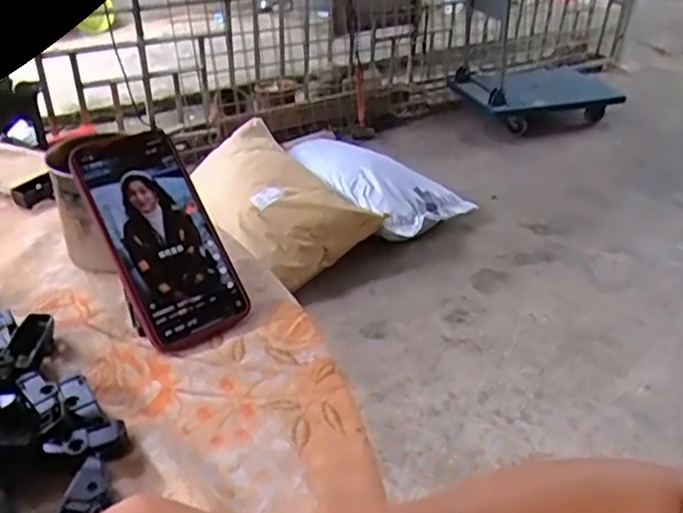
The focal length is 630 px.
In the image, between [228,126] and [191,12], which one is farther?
[228,126]

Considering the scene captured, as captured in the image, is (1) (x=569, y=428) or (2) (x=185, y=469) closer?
(2) (x=185, y=469)

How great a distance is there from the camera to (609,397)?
56.71 inches

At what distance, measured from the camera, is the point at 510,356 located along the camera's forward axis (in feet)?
4.842

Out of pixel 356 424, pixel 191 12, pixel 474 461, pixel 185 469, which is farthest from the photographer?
pixel 191 12

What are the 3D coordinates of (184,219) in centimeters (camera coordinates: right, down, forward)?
(-11.5, -2.7, 46.0)

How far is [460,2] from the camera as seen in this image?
169.3cm

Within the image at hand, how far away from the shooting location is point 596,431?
4.451ft

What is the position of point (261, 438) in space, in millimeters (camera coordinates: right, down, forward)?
(-48, 109, 375)

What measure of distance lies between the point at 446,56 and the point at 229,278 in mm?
1550

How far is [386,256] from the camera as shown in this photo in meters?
1.677

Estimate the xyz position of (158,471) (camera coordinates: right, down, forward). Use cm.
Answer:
(-10.2, 11.9, 34.8)

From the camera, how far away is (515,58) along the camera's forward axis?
1.763 m

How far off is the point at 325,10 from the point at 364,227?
685 mm

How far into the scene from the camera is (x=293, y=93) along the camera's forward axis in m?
1.970

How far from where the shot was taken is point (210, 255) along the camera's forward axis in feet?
1.504

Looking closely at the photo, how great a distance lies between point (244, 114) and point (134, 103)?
0.351 m

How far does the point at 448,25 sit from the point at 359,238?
673mm

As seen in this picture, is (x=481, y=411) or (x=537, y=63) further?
(x=537, y=63)

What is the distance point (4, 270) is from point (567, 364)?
1.283 meters

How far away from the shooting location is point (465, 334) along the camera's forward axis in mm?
1520

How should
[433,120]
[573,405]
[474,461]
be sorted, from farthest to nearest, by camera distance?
[433,120] → [573,405] → [474,461]

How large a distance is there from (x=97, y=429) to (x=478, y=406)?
1137mm
